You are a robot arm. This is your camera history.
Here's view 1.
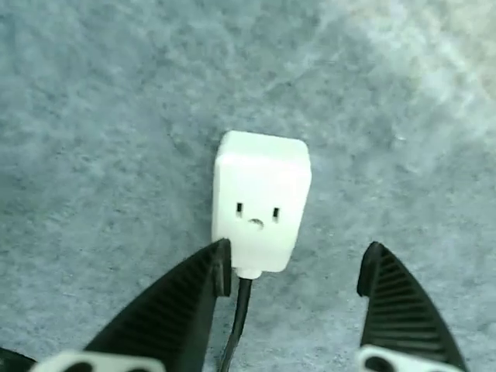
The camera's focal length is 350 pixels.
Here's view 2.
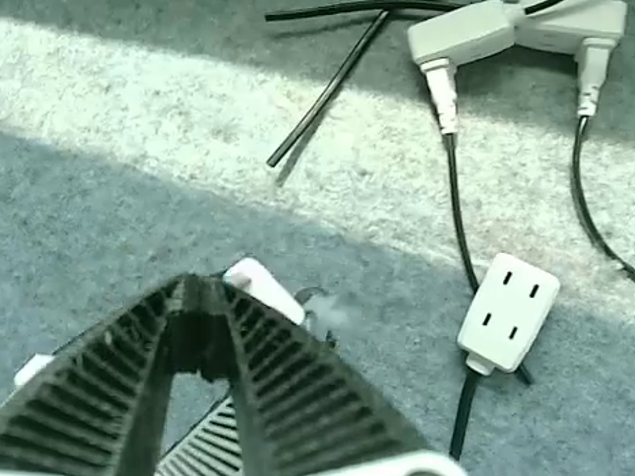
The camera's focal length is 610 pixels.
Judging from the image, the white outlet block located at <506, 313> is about 49 mm long.
